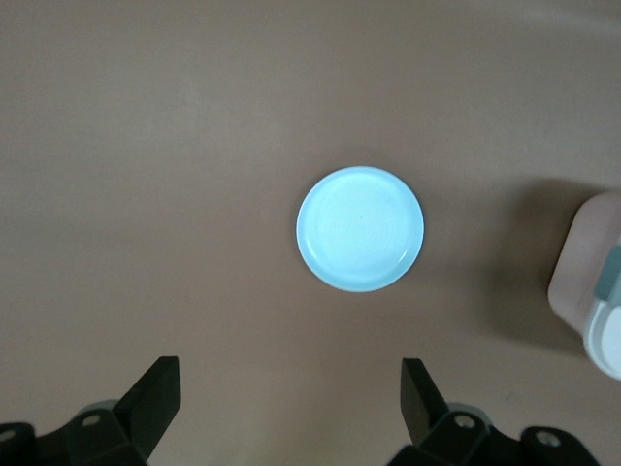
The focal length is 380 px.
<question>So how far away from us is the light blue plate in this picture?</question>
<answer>56.8 cm.</answer>
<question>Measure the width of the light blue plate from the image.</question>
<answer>18.6 cm.</answer>
